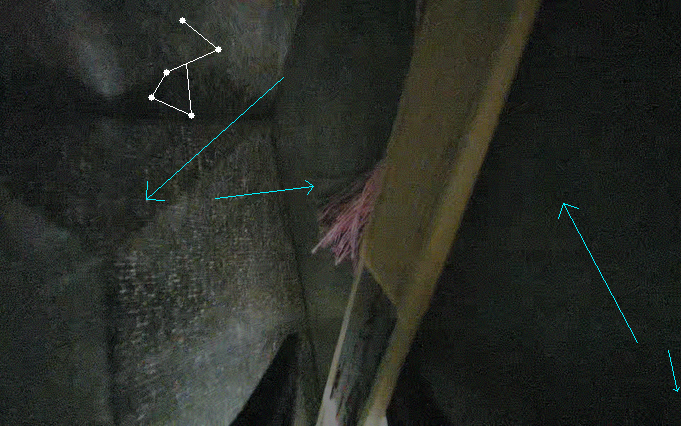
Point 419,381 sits 70 mm from the camera.
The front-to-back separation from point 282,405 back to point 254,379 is 57 mm.
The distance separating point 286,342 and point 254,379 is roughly 64 mm.
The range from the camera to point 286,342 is 87 mm.
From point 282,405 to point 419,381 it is 42 mm.
